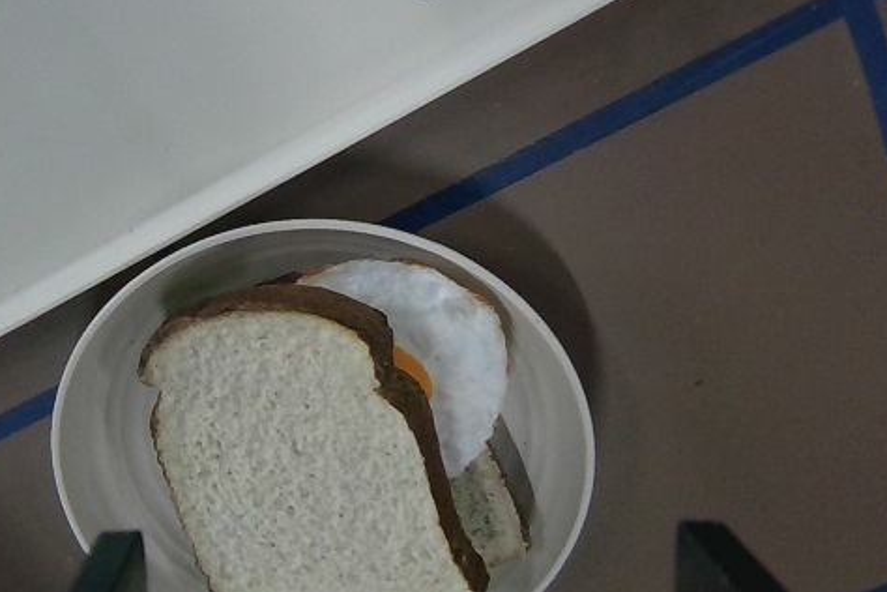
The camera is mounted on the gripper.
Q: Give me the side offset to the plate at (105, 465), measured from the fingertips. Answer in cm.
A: Left 10.4 centimetres.
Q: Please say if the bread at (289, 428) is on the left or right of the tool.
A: Left.
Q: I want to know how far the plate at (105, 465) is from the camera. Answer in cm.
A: 33.9 centimetres.
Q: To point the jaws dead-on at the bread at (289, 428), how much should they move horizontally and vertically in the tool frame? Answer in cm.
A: Left 3.0 centimetres; down 2.4 centimetres.
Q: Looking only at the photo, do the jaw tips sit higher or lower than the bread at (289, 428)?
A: Lower.
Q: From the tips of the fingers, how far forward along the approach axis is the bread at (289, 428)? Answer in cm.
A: 13.5 centimetres.
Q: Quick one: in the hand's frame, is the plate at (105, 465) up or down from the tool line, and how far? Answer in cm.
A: Down 5.3 centimetres.
